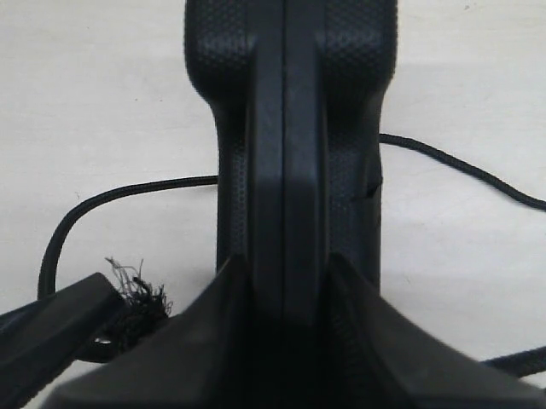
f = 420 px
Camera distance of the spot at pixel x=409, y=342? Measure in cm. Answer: approx. 7.2 cm
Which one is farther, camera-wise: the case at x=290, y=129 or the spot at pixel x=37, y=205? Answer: the spot at pixel x=37, y=205
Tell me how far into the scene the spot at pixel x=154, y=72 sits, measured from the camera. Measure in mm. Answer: approx. 345 mm
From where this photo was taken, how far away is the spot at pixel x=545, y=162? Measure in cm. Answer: approx. 30.5 cm
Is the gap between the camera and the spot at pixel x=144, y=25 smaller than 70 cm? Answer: yes
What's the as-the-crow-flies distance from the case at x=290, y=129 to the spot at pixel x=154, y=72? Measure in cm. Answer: approx. 27.2 cm
